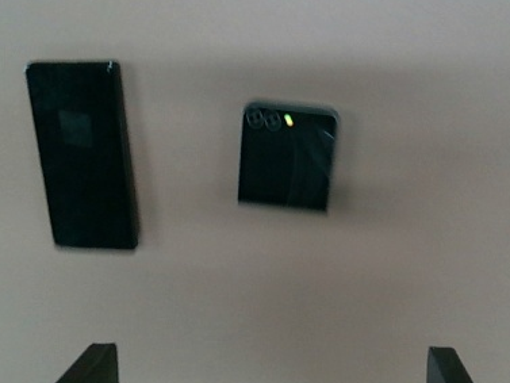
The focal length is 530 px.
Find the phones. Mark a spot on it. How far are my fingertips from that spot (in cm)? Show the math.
Where the fingertips would meet: at (274, 358), depth ≈ 16.4 cm
Phones: at (287, 159), depth ≈ 39.5 cm
Ahead = object depth - fingertip depth = 39.5 - 16.4 = 23.1 cm
Right of the fingertips ≈ -0.5 cm
Down from the fingertips ≈ -6.3 cm
Distance = √(ahead² + right² + down²) = √(23.1² + (-0.5)² + (-6.3)²) = 23.9 cm
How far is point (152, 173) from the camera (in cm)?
42.1
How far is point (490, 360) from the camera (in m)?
0.459
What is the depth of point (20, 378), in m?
0.502
